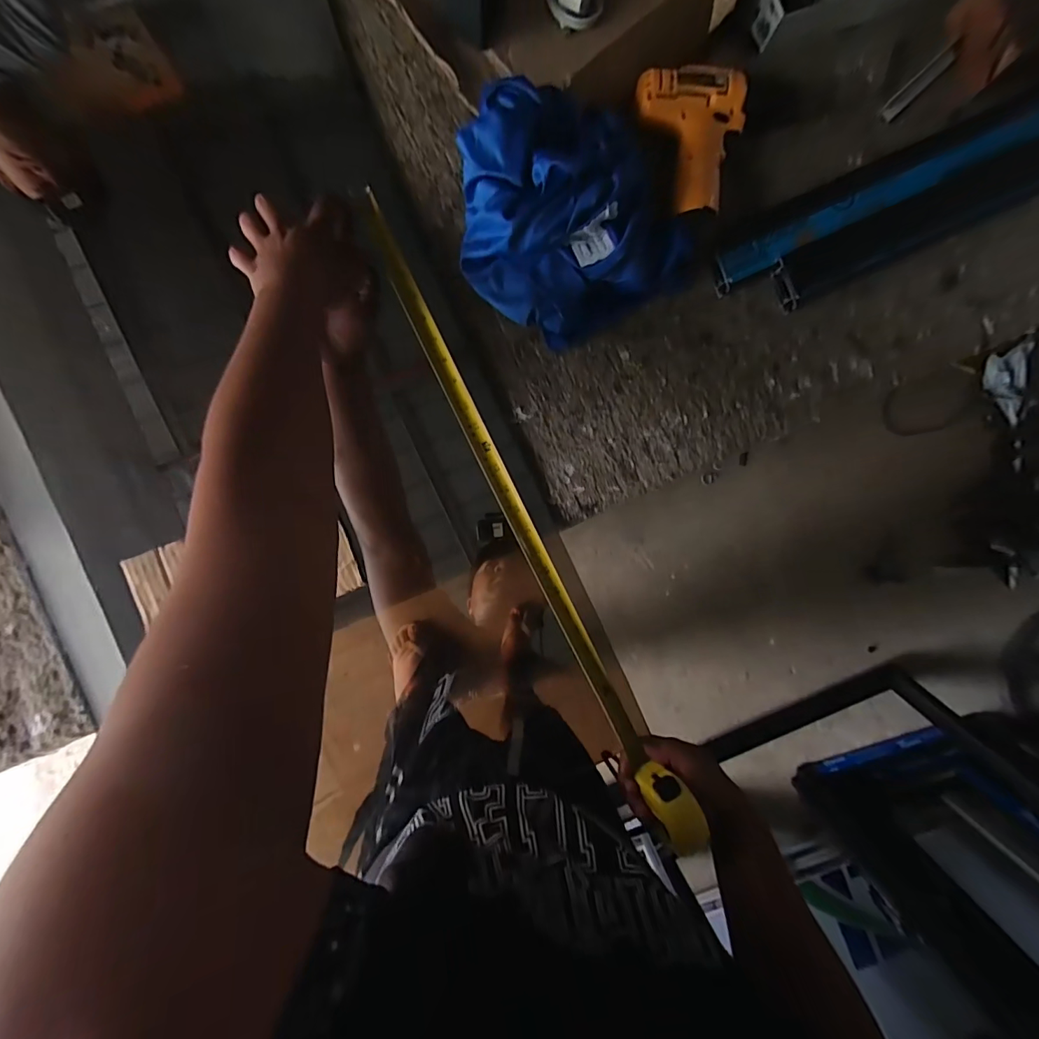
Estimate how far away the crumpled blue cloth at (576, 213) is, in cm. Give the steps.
Endpoints: (555, 86), (557, 351)
True size ≈ 27.4 cm
Size in the image = √((557 - 555)² + (351 - 86)²) = 265 px
Focal length ≈ 460 px
Depth = focal length × true size / size in the image = 460 × 27.4 / 265 = 47.6 cm
